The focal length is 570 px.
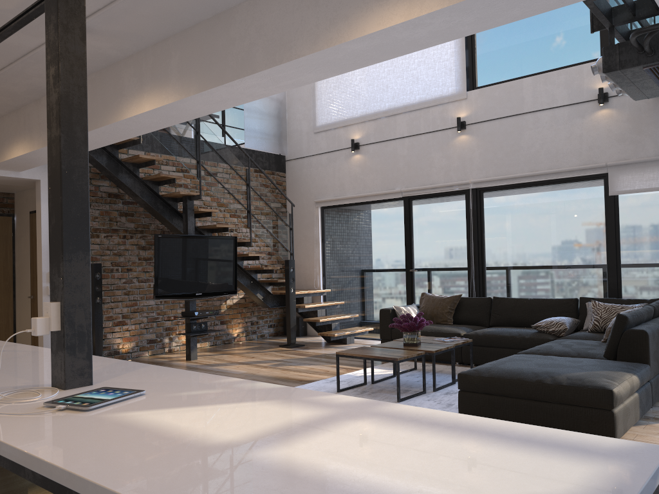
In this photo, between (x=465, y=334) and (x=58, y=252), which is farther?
(x=465, y=334)

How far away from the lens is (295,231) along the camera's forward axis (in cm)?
930

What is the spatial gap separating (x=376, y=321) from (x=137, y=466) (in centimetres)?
731

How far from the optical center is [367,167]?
8374 mm

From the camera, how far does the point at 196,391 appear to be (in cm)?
184

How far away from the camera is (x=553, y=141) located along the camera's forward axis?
6.65 metres

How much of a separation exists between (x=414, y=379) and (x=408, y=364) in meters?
0.81

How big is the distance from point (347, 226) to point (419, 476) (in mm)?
7705

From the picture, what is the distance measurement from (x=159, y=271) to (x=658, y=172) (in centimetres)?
548

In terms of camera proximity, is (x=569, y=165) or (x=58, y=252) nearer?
(x=58, y=252)

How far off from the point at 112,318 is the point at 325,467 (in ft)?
21.3

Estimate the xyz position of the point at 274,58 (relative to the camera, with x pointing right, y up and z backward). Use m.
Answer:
(-0.31, 1.10, -3.19)

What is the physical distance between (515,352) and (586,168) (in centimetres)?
230

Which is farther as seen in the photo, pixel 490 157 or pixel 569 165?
pixel 490 157

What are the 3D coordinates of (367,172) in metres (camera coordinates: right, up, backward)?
(0.55, 1.22, -8.37)

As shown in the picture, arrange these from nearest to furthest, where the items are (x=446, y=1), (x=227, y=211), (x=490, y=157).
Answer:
1. (x=446, y=1)
2. (x=490, y=157)
3. (x=227, y=211)

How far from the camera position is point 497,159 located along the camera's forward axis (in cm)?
709

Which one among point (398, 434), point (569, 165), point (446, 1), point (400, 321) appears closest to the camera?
point (398, 434)

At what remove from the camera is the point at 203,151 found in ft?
22.8

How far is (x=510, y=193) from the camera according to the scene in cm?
707

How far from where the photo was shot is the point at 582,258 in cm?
653

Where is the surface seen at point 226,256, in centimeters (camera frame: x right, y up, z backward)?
(-130, -1, -720)

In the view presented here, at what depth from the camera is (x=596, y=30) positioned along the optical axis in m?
4.26
